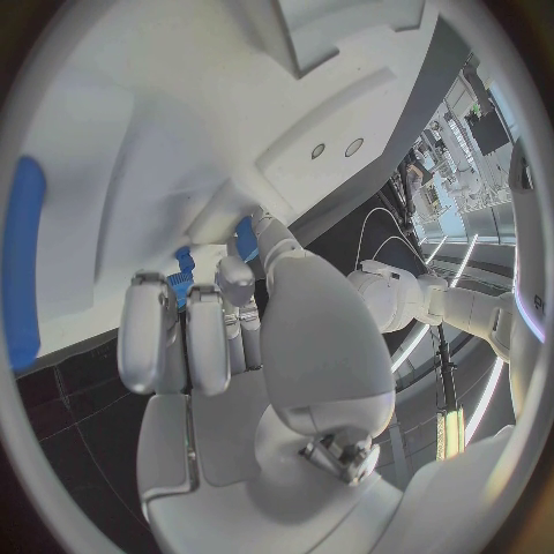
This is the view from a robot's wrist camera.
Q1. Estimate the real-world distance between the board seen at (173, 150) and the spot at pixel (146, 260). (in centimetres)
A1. The distance is about 7.7 centimetres.

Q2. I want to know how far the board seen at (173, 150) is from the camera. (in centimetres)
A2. Somewhere near 5.0 centimetres.

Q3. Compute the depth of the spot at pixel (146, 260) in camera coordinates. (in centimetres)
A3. Depth: 9.5 centimetres.

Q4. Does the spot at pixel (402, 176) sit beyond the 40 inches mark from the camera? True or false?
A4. false

